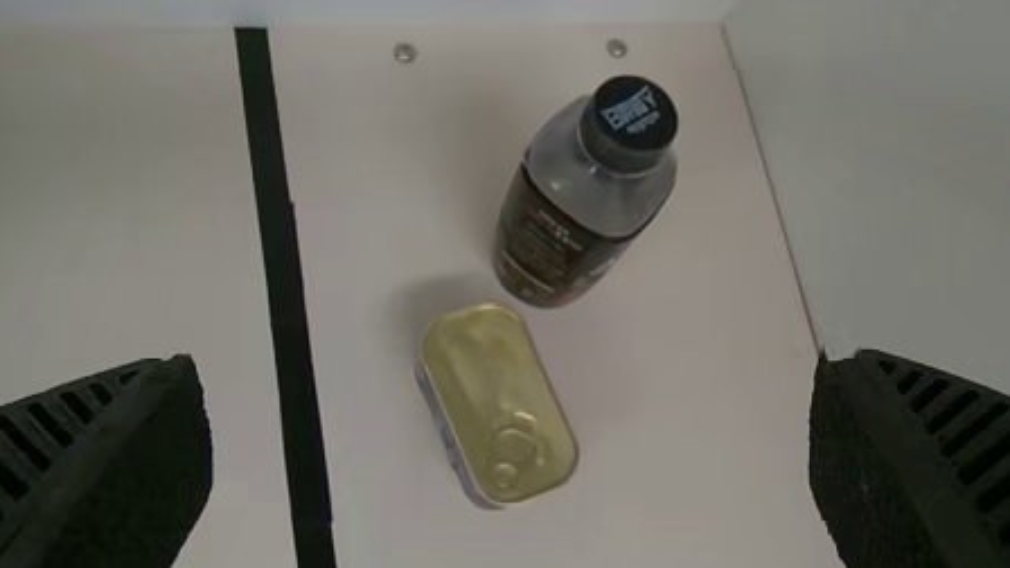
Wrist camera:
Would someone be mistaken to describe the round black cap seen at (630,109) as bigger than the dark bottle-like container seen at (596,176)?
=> Yes.
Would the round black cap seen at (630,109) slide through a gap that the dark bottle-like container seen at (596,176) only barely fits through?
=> Yes.
